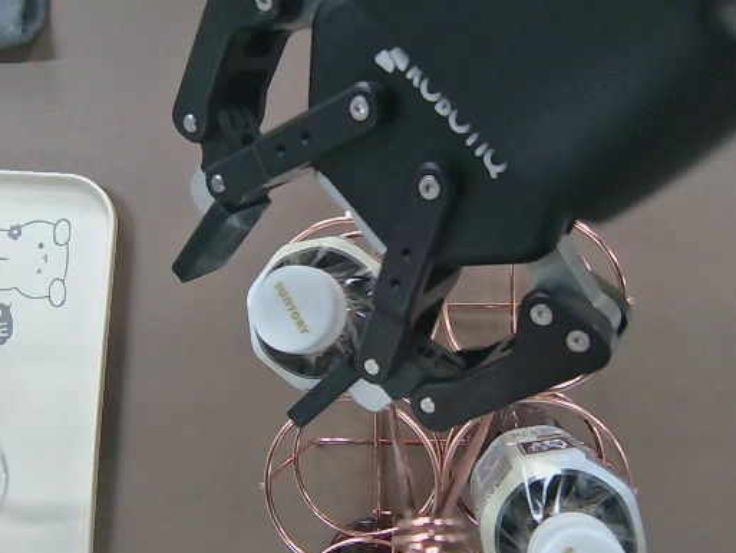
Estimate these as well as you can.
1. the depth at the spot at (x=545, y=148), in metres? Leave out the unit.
0.106
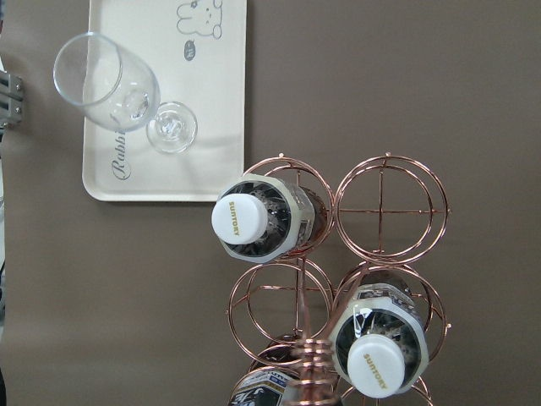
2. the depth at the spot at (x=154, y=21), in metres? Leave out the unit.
0.534
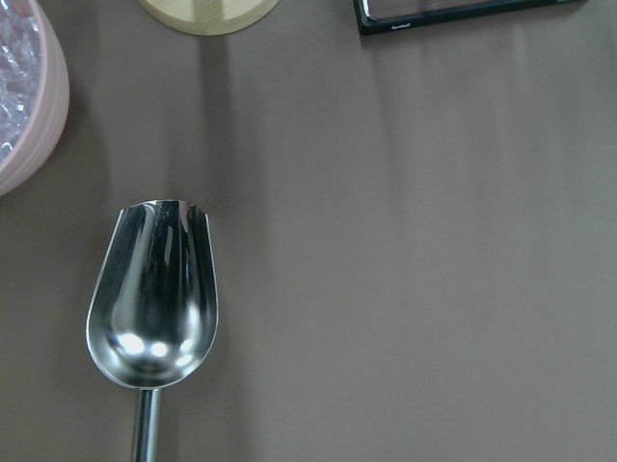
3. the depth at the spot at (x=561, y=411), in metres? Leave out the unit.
0.380
